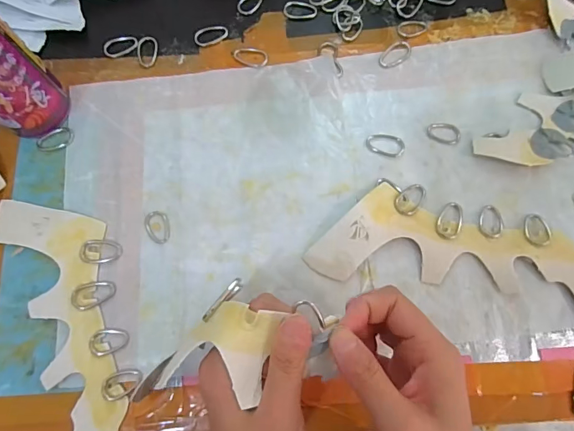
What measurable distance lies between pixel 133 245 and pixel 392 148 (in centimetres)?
24.1

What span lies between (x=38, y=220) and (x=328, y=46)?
31.0cm

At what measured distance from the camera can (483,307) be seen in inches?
12.95

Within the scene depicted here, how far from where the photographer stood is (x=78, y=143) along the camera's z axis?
0.384 metres

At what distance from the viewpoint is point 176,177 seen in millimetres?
366

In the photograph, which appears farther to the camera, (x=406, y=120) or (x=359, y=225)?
(x=406, y=120)

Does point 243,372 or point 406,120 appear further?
point 406,120

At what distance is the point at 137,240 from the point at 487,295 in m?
0.294

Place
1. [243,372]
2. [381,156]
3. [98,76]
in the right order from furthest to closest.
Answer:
[98,76], [381,156], [243,372]

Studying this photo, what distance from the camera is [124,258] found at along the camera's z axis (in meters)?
0.350

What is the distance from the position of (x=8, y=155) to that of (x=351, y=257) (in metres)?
0.325

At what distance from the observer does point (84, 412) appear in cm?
31.4

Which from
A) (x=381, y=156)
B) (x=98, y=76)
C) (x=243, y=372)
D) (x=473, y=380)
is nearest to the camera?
(x=243, y=372)

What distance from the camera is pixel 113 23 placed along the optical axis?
16.44 inches

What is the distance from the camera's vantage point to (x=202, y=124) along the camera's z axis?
380 mm

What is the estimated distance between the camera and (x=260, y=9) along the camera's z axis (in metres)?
0.417

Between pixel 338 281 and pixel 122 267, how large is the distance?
18.1 cm

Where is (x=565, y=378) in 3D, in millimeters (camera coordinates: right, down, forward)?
(213, 124, 314)

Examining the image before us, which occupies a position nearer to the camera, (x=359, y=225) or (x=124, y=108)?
(x=359, y=225)

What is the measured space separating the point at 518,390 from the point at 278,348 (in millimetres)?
213

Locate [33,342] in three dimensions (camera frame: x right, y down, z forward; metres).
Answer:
(-0.207, 0.103, 0.334)

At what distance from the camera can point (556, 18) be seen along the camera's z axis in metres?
0.385

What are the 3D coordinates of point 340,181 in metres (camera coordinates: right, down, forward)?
(0.047, -0.029, 0.359)
